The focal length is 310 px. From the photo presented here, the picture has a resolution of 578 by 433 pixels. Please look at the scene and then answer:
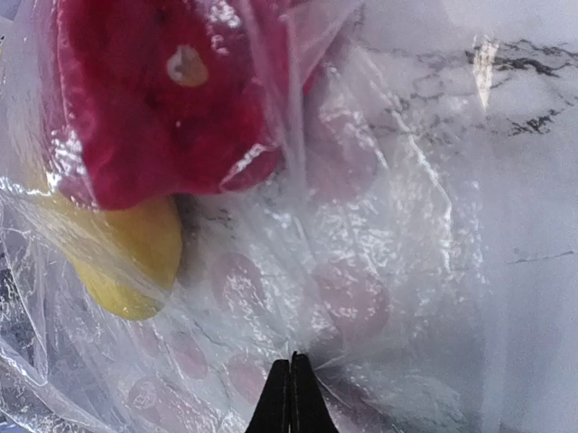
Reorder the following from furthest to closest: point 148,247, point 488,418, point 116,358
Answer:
point 116,358 → point 148,247 → point 488,418

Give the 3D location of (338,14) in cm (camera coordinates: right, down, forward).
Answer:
(1.6, -5.5, 7.3)

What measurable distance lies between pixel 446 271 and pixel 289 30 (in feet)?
0.242

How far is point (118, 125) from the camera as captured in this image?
7.1cm

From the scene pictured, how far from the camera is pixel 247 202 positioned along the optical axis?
0.318ft

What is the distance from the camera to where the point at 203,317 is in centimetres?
11.9

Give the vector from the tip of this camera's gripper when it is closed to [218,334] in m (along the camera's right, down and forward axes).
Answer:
(-0.026, -0.004, 0.023)

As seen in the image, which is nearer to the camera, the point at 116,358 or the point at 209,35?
the point at 209,35

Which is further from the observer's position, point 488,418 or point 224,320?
point 224,320

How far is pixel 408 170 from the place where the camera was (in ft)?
0.229

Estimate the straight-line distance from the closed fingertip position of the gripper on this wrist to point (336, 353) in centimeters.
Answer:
2.0

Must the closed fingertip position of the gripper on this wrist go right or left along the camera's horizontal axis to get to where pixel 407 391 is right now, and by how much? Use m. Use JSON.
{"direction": "right", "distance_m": 0.035}

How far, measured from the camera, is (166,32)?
72mm

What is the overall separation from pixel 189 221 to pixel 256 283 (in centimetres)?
3.5

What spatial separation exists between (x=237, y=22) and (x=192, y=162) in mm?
41

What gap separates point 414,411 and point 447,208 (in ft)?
0.196

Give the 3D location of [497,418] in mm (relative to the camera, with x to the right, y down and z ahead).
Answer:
(59, 56, 58)

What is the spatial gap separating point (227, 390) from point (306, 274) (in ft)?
0.248

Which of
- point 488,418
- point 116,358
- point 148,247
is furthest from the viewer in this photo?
point 116,358

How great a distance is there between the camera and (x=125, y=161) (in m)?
0.074

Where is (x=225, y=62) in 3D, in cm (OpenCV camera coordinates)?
(-1.5, -4.1, 7.6)

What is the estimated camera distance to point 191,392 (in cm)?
13.9

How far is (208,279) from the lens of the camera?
113 mm

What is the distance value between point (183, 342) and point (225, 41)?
0.125m

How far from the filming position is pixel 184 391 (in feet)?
0.468

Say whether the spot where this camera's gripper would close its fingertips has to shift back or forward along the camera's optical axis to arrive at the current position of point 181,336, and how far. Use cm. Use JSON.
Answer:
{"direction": "forward", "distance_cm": 3.9}

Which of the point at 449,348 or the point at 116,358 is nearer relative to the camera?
the point at 449,348
